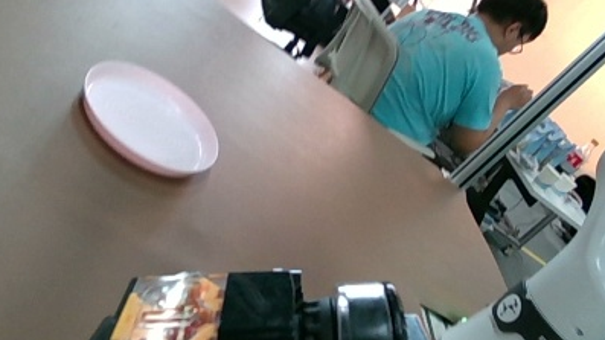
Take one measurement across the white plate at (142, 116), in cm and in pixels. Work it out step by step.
Real size ≈ 18.6 cm
Opposite edges: (85, 84), (216, 158)
Size in pixels = √((216 − 85)² + (158 − 84)²) = 150 px
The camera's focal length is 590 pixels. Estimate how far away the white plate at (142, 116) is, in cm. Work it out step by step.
Distance = focal length × real size / size in pixels = 590 × 18.6 / 150 = 73.2 cm
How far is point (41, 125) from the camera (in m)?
0.617
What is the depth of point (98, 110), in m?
0.685
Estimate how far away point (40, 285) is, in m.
0.469
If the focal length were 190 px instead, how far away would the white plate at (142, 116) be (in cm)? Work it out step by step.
Distance = focal length × real size / size in pixels = 190 × 18.6 / 150 = 23.6 cm
